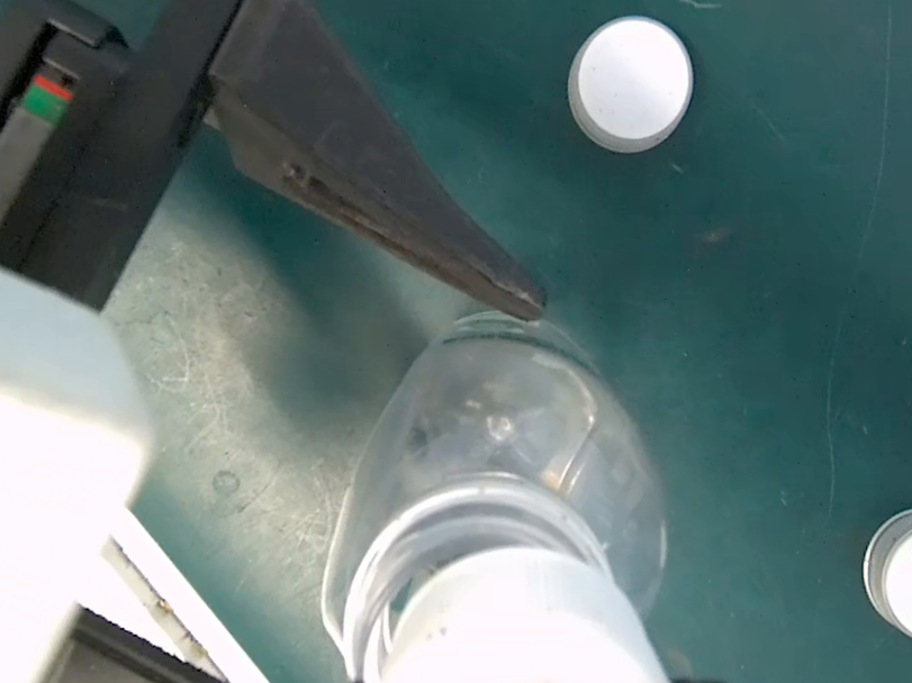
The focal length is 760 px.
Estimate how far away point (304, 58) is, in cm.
12.3
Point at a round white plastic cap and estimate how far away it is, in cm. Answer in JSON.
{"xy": [625, 71], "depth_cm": 25.3}
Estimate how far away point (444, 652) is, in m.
0.08
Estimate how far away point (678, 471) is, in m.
0.27
